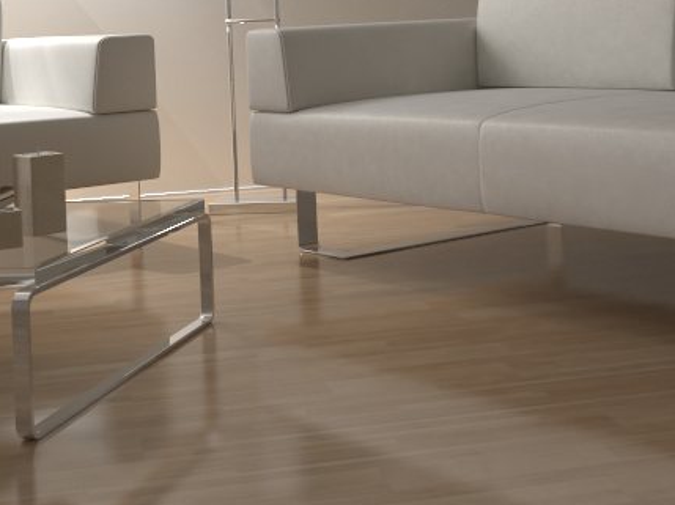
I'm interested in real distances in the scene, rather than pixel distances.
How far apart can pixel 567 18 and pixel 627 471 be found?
69.7 inches

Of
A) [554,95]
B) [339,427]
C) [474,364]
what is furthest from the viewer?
[554,95]

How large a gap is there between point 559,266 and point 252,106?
2.83 feet

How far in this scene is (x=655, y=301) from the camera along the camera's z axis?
2825 millimetres

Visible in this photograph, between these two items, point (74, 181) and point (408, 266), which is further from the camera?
point (74, 181)

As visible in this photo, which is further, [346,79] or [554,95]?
[346,79]

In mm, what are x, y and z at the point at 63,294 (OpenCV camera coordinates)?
(-619, 88, 3241)

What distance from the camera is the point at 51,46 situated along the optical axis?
12.6 feet

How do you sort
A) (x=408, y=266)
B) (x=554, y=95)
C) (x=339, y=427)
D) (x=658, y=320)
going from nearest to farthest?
(x=339, y=427) < (x=658, y=320) < (x=554, y=95) < (x=408, y=266)

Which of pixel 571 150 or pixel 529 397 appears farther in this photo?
pixel 571 150

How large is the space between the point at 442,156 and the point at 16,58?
167 centimetres

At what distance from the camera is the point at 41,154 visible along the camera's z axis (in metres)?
2.43

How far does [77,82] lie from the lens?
12.1ft

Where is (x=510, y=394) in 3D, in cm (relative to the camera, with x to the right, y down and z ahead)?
(27, 22, 224)

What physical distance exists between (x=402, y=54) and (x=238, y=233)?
779 millimetres

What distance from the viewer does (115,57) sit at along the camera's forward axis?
12.0ft

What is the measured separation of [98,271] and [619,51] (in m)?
1.39

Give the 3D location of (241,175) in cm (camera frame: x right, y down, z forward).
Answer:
(-34, -28, 498)

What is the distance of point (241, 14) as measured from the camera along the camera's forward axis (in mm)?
4893

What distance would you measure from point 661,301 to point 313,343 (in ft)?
2.37

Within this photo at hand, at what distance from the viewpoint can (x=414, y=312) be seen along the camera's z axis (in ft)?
9.36

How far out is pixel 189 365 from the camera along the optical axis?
8.31 feet

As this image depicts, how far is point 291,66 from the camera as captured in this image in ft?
11.0
